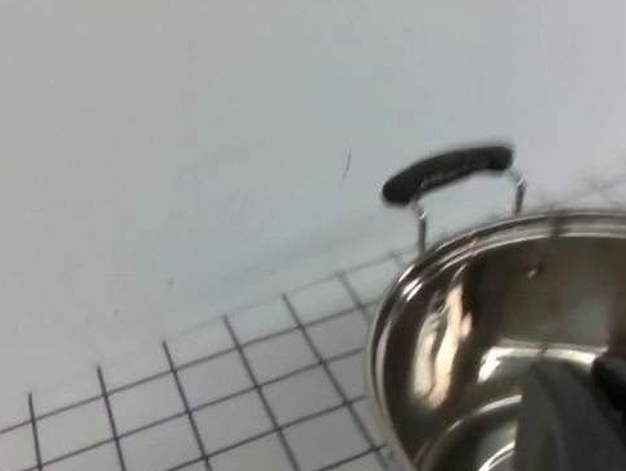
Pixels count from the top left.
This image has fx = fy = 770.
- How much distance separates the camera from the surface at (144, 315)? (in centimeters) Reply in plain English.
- It's roughly 55.4 cm from the lens.
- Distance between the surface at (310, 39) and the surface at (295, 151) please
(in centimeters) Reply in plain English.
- About 8.0 cm.
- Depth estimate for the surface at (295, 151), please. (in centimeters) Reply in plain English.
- Roughly 54.4 cm from the viewpoint.
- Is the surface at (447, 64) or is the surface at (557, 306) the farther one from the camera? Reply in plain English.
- That's the surface at (447, 64).
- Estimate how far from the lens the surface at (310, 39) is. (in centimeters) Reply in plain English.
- 50.3 cm.
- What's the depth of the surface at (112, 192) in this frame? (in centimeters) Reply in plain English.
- Its depth is about 49.1 cm.
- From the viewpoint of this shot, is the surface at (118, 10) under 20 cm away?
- No
